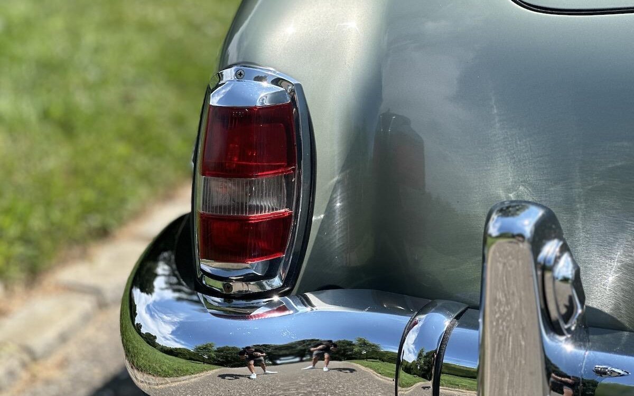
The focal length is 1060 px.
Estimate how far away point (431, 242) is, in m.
1.125
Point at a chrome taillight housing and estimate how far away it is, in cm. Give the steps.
Pixel: (251, 184)
Edges: (245, 295), (257, 67)
Apparent span = sqrt((257 - 245)^2 + (295 - 67)^2) = 228 px
Actual span: about 24.4 cm
Distance from the camera = focal length * actual span / apparent span = 1060 * 24.4 / 228 = 113.4 cm
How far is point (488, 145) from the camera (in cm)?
108.3
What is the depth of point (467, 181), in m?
1.095
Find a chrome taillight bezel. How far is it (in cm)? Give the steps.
Pixel: (248, 96)
Edges: (256, 298), (262, 67)
Apparent span = sqrt((262 - 256)^2 + (298 - 67)^2) = 231 px
Actual span: about 24.6 cm
Distance from the camera = focal length * actual span / apparent span = 1060 * 24.6 / 231 = 112.9 cm
